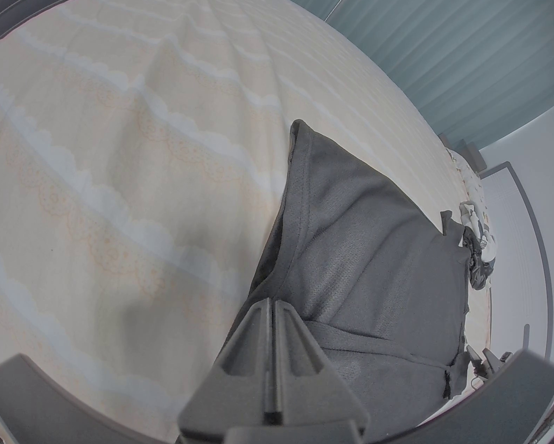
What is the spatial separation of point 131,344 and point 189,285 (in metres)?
0.045

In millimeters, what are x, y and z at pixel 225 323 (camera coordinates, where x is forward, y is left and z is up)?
(92, 28, -57)

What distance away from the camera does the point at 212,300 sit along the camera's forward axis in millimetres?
93

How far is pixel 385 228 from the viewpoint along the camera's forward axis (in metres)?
0.175

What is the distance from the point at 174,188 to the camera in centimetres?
9.9

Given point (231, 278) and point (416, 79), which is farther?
point (416, 79)

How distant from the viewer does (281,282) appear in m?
0.104

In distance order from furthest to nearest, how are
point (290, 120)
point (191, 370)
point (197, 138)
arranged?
1. point (290, 120)
2. point (197, 138)
3. point (191, 370)

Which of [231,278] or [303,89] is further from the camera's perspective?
[303,89]

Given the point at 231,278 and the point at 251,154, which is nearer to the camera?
the point at 231,278

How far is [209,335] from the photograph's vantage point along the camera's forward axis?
8.6 cm

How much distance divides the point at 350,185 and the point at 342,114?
5.71 inches

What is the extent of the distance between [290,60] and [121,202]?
295mm

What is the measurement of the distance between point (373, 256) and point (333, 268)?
5.8 cm

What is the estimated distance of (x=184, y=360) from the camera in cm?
7.6

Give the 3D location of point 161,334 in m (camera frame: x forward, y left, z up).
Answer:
(0.074, 0.058, -0.058)

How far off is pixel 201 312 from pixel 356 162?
187mm

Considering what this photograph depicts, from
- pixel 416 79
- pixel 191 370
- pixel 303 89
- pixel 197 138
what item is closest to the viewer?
pixel 191 370

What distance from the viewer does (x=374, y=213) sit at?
17.1cm

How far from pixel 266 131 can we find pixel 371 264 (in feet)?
0.490

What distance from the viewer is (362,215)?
0.527ft

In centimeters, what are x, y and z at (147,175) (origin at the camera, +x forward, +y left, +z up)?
(9.1, 7.7, 2.7)

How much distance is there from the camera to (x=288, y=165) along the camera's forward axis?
14.0 cm
